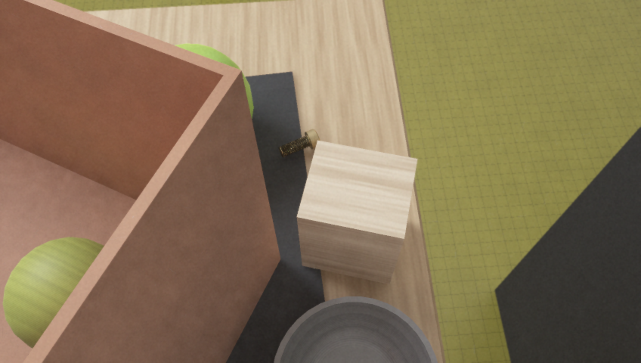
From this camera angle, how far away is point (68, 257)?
0.844 feet

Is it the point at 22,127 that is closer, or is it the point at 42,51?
the point at 42,51

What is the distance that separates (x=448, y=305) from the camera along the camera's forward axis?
1196 mm

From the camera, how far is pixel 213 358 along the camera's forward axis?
27.0cm

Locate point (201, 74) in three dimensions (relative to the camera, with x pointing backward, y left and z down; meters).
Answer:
(-0.178, 0.039, -0.035)

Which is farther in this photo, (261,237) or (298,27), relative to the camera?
(298,27)

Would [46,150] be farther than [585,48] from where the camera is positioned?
No

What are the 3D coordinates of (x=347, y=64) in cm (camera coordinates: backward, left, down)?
(-39.6, -2.0, -8.5)

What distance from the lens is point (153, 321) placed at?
184 millimetres

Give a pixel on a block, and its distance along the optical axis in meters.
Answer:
(355, 211), 0.262 meters

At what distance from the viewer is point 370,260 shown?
28.9 cm

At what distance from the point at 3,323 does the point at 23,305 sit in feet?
0.237

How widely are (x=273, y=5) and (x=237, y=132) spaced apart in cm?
26.4

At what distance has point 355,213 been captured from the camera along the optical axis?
0.262m

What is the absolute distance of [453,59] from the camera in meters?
1.531

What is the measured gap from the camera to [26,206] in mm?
338

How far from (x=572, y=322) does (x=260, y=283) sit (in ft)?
2.352

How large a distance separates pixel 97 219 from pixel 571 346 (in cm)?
78.6
